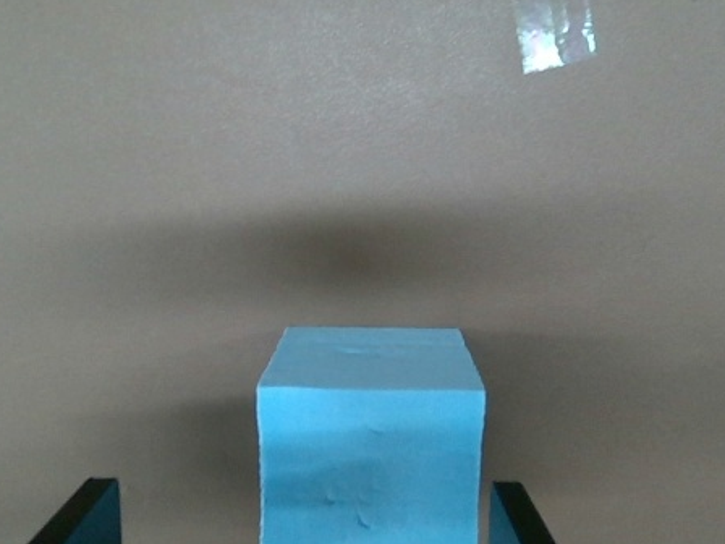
| fingertip aim correction toward the sky-blue block | 2 centimeters to the right, 2 centimeters up |
